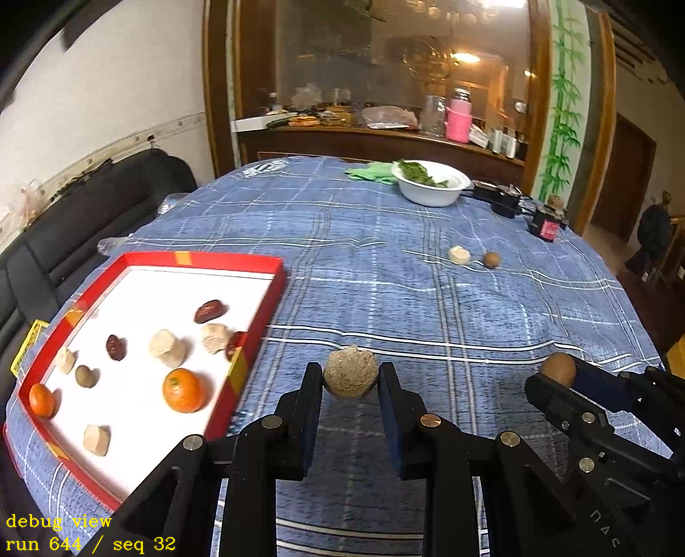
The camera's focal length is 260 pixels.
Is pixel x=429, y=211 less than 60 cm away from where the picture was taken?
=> Yes.
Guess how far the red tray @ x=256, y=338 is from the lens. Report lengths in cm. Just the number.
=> 20.0
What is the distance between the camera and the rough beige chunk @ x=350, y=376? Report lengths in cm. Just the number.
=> 10.9
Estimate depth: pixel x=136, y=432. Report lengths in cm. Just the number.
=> 12.6
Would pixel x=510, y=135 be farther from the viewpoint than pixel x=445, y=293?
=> Yes.
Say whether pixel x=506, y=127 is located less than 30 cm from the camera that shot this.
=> No.
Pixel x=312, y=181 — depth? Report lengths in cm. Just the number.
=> 54.1
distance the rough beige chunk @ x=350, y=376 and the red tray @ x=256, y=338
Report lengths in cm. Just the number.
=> 11.6
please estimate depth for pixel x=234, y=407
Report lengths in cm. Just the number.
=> 15.8
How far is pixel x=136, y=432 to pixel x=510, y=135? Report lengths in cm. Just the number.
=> 101.0
